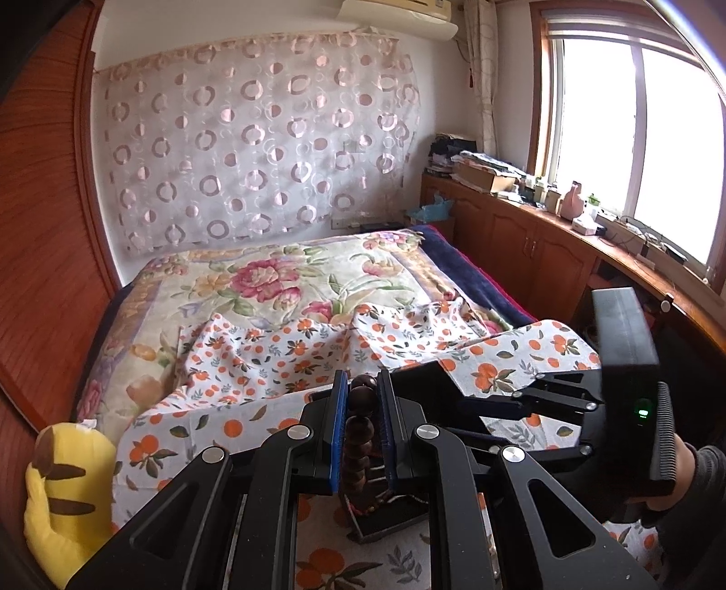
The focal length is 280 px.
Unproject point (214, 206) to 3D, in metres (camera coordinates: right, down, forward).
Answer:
(-1.008, -0.698, 1.624)

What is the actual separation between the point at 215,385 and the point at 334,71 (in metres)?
1.945

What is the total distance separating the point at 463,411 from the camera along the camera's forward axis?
0.214 metres

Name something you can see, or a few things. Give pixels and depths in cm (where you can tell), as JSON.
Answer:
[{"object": "yellow plush toy", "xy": [68, 489]}, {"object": "floral bedspread", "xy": [272, 281], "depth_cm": 99.7}]

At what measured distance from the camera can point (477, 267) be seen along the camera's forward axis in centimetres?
112.0

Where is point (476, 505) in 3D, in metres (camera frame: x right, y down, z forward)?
(0.026, 0.045, 0.048)

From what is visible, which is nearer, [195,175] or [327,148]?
[195,175]

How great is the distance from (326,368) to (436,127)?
208.3 centimetres

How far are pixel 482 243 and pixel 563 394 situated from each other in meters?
1.679

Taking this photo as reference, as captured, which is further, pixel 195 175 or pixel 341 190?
pixel 341 190

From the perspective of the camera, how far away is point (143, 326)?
2.199ft

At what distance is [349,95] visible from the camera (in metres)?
1.503

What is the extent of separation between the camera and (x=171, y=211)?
1499mm

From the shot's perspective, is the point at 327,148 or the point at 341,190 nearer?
the point at 327,148

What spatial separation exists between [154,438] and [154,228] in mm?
1913

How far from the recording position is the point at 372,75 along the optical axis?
4.735 ft

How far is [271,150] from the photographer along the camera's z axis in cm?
156.7

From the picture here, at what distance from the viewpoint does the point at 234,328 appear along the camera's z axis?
0.763 meters
